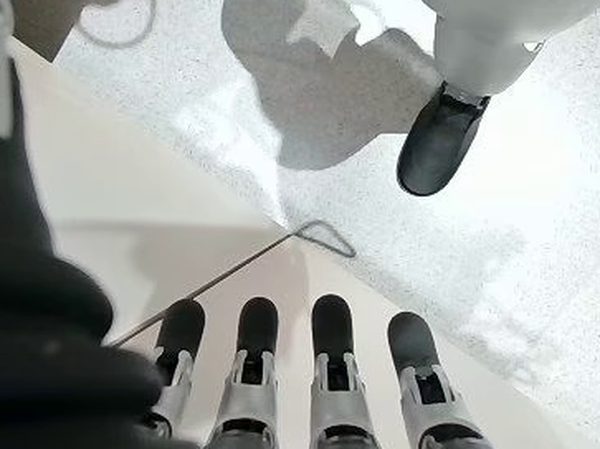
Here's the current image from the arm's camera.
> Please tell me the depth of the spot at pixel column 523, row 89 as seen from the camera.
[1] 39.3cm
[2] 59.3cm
2
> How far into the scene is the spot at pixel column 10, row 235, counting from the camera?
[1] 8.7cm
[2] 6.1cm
2
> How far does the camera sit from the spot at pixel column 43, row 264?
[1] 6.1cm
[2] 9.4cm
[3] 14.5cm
1
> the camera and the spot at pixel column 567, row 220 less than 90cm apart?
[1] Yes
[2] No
1
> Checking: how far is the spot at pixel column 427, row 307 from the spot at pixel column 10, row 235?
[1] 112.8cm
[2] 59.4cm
2
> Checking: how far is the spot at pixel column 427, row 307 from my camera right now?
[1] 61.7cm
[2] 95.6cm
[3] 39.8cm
1
